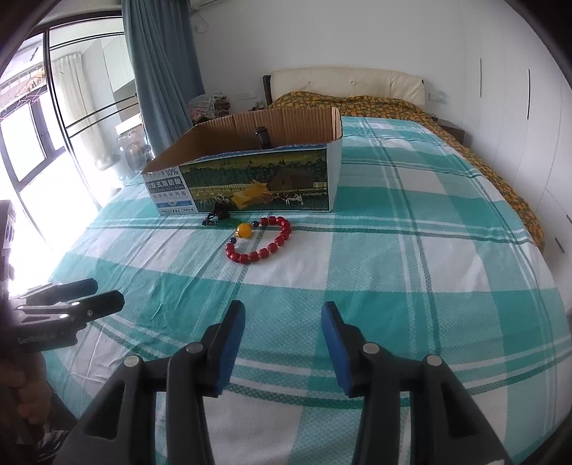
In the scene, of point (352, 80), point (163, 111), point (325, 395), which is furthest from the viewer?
point (352, 80)

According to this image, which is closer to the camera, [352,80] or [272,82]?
[352,80]

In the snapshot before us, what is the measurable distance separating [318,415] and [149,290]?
20.6 centimetres

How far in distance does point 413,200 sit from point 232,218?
245 millimetres

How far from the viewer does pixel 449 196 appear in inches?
9.94

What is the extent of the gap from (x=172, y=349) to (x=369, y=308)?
0.169 m

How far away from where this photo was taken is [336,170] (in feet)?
0.789

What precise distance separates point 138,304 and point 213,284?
0.306 ft

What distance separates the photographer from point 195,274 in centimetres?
21.8

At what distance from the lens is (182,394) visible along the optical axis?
0.052m

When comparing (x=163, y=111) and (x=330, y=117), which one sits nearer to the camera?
(x=330, y=117)

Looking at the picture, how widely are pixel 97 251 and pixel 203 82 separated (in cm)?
274.7

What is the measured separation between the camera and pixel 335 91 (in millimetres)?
1749

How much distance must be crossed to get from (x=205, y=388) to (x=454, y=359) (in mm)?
171

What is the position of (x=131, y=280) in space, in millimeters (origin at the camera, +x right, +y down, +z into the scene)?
(-187, 40, 225)

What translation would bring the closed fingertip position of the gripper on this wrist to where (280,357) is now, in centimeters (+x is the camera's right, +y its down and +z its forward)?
(-0.2, 4.4, 1.7)

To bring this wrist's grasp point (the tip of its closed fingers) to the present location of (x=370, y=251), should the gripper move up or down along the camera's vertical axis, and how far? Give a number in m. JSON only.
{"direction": "up", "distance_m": 0.032}

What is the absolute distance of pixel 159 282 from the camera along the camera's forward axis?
216mm

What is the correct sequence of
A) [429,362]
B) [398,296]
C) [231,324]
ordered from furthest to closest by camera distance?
[398,296], [231,324], [429,362]

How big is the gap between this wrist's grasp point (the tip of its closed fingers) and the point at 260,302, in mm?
60

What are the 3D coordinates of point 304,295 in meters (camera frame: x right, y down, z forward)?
(0.020, 0.040, 0.183)

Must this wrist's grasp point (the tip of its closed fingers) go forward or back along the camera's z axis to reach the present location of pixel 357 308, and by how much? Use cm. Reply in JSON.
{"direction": "forward", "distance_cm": 3.6}

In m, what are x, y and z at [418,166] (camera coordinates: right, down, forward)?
(0.248, -0.147, 0.324)

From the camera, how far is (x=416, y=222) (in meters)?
0.225

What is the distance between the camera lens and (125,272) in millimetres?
237

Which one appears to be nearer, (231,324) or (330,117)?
(231,324)

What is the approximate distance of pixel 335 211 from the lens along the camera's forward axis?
0.259 m
